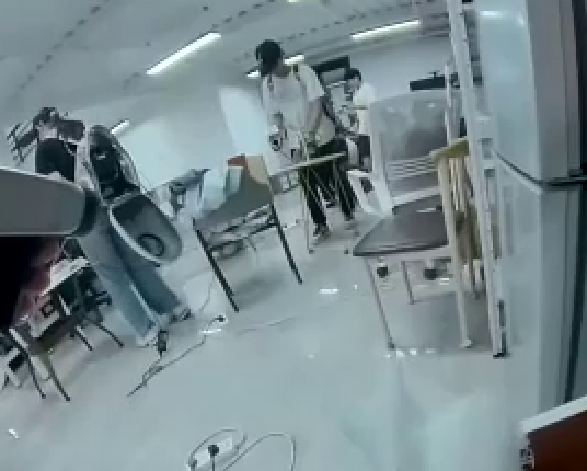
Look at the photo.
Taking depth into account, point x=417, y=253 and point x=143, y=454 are 1.35 m apart.
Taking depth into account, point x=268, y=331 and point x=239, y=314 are 0.41 m apart.
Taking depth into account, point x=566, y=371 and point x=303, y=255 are 2.42 m apart.
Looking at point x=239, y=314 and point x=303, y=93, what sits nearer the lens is point x=239, y=314.
